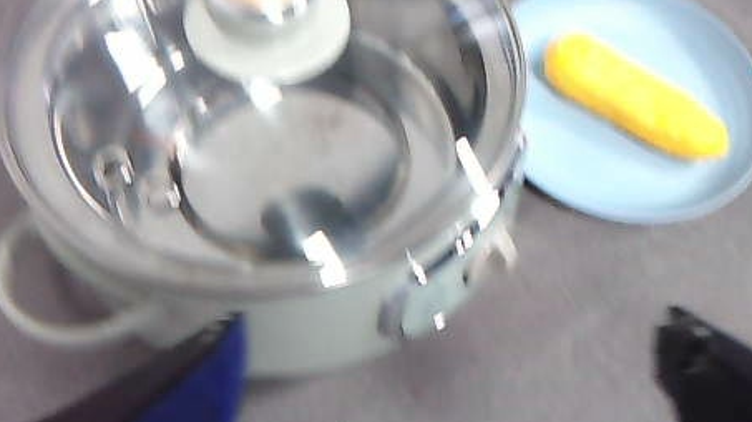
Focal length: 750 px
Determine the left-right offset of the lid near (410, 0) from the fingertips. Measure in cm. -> 2.4 centimeters left
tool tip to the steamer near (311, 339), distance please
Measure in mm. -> 229 millimeters
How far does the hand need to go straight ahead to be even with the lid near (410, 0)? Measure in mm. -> 317 millimeters
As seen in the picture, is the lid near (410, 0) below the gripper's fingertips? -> no
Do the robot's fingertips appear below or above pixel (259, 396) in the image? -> above
